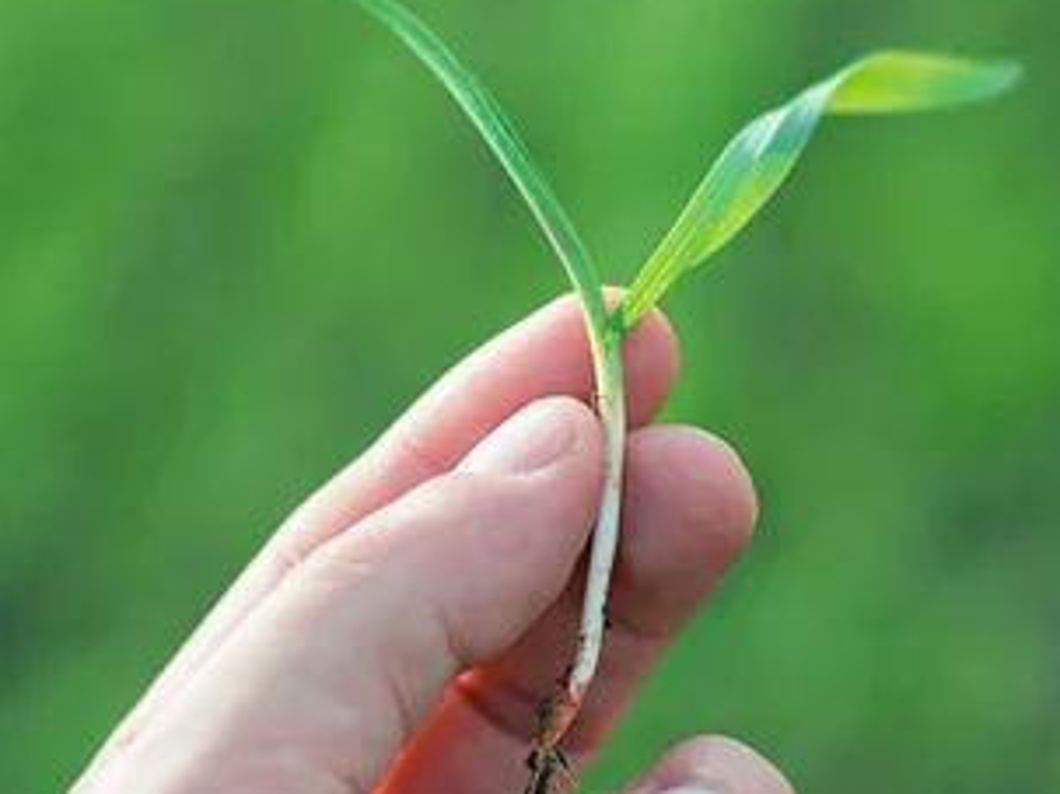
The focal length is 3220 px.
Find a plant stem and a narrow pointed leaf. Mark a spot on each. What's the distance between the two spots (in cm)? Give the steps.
Plant stem: pixel (599, 547), depth ≈ 34.3 cm
Narrow pointed leaf: pixel (404, 26), depth ≈ 33.7 cm
Difference in the image plane ≈ 5.8 cm
Depth difference = 34.3 - 33.7 = 0.6 cm
Total distance = √(difference in the image plane² + depth difference²) = √(5.8² + 0.6²) = 5.8 cm
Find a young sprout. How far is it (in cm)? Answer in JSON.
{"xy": [655, 274], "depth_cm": 35.2}
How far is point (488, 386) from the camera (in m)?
0.36
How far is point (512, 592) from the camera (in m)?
0.32
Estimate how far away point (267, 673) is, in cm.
30.3
